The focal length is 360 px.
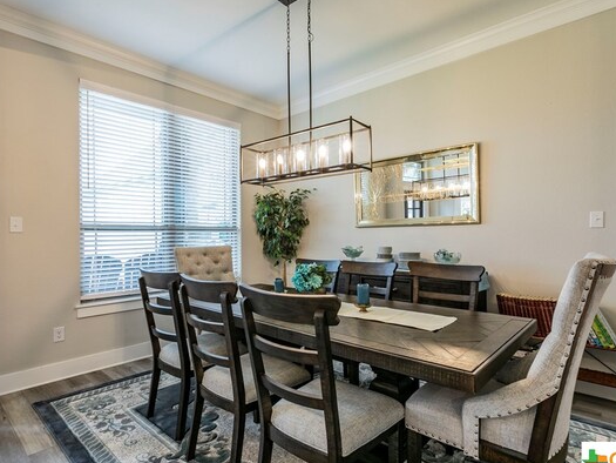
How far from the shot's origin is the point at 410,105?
11.7 ft

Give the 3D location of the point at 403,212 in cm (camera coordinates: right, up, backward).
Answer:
(94, 19, -356)

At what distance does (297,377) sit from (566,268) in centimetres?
219

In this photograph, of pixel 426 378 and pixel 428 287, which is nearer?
pixel 426 378

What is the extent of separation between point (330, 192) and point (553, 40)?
241 centimetres

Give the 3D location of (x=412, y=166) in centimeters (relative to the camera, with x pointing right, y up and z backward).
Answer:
(102, 64, -352)

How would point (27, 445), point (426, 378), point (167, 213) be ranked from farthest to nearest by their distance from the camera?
1. point (167, 213)
2. point (27, 445)
3. point (426, 378)

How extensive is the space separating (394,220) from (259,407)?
8.26 ft

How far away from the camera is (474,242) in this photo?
3135 mm

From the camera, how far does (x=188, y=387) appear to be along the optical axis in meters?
2.03

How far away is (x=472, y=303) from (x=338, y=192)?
7.34 ft

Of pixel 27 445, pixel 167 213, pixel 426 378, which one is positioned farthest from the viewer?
pixel 167 213

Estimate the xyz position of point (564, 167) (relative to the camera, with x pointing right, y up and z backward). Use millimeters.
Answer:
(1924, 480, -2697)

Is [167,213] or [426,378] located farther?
[167,213]

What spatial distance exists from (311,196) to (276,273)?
1.11 m

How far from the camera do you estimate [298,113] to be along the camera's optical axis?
4579mm

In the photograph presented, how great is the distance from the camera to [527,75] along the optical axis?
2.87m

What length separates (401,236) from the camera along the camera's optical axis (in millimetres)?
3578

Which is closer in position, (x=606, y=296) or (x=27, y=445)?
(x=27, y=445)

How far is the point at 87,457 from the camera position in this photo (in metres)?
1.92

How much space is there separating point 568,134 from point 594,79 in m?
0.40

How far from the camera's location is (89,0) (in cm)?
257

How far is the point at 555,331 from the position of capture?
1.20 m
